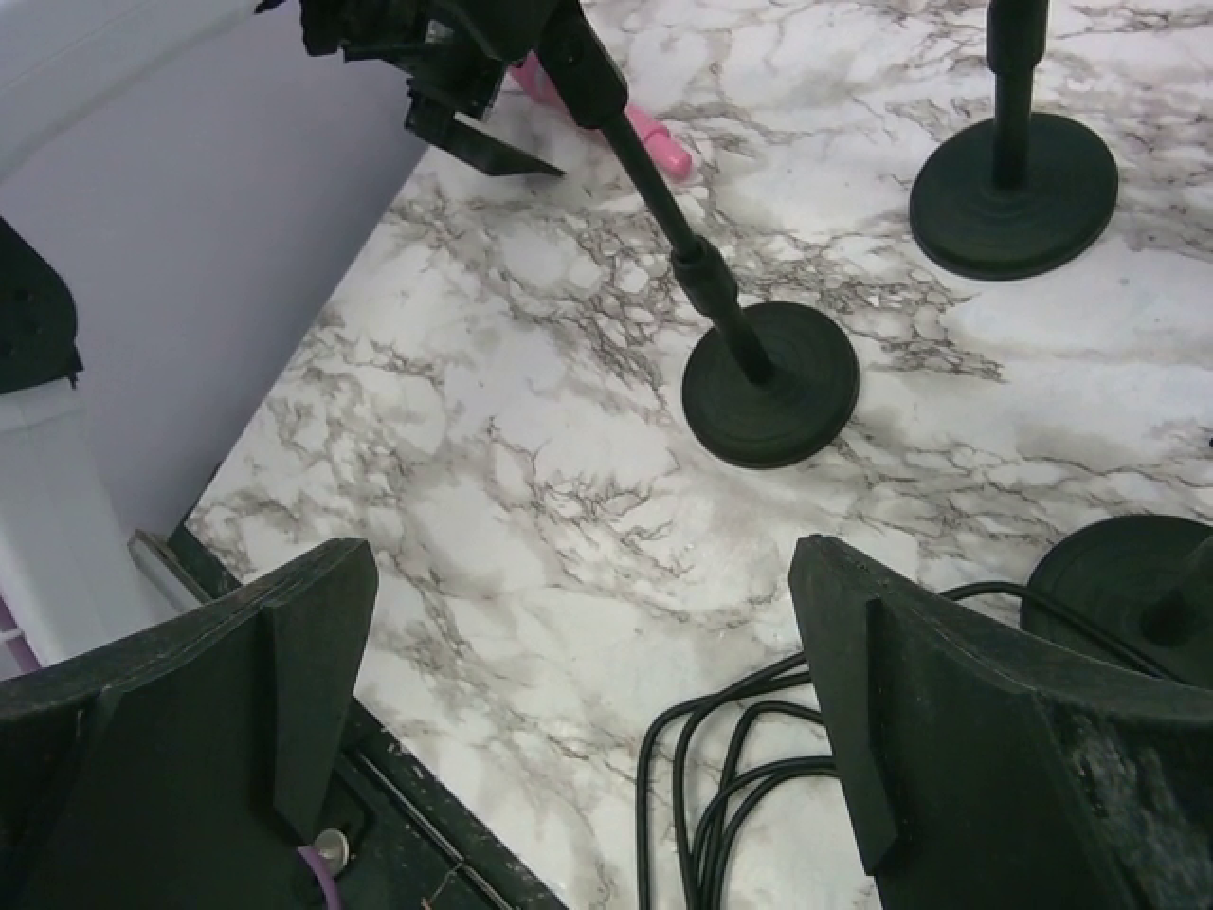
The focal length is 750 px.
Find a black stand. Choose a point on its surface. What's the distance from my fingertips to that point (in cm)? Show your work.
Where the fingertips would meet: pixel (580, 557), depth ≈ 14.9 cm
Black stand: pixel (1013, 198), depth ≈ 42.6 cm
Ahead = object depth − fingertip depth = 42.6 − 14.9 = 27.7 cm
Right of the fingertips ≈ 23.8 cm
Down from the fingertips ≈ -17.0 cm
Straight-line distance = √(ahead² + right² + down²) = √(27.7² + 23.8² + (-17.0)²) = 40.3 cm
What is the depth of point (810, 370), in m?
0.444
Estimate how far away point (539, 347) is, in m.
0.560
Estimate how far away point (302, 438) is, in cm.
63.8
